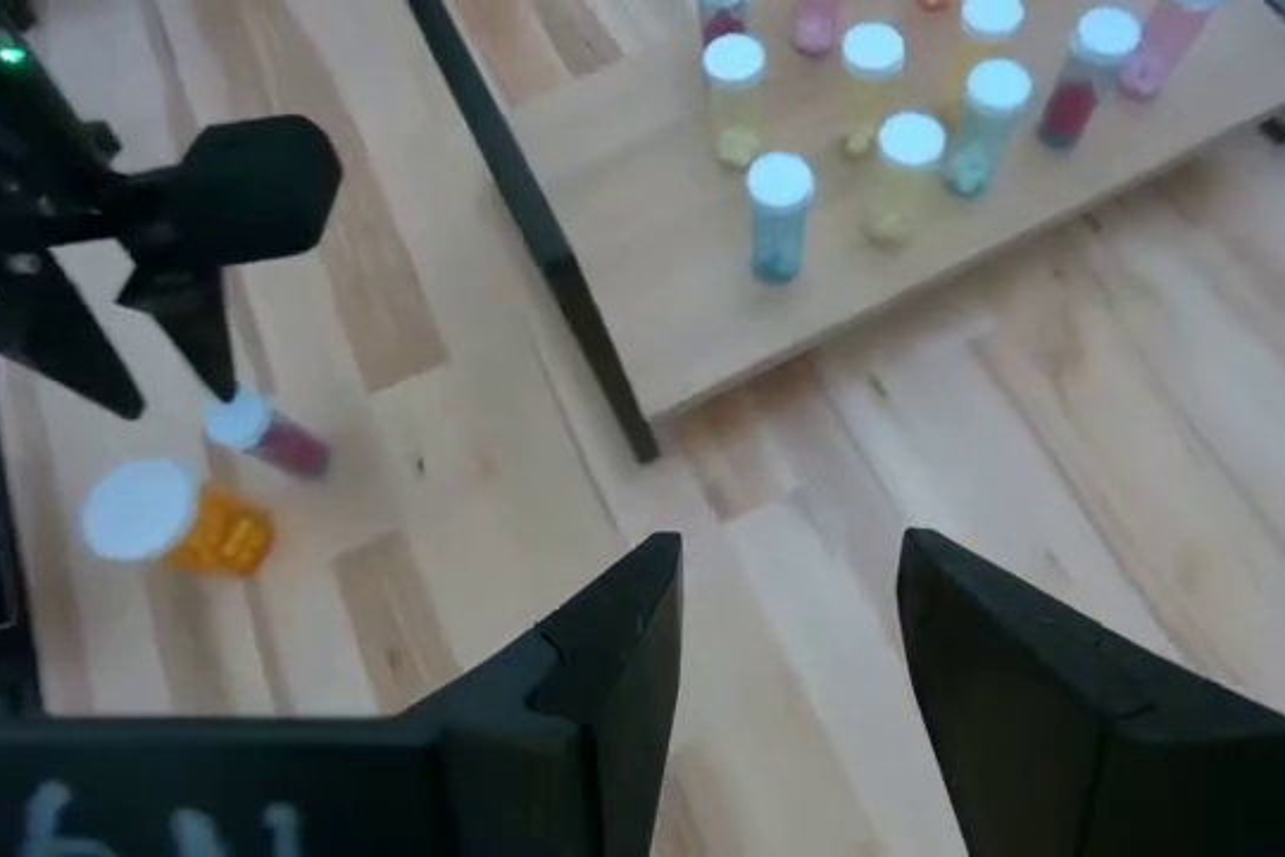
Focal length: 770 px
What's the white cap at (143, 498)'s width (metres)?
0.048 metres
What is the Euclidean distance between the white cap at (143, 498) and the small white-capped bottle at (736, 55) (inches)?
12.3 inches
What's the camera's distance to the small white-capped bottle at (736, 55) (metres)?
0.332 metres
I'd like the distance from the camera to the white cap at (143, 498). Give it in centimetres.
31.9 centimetres
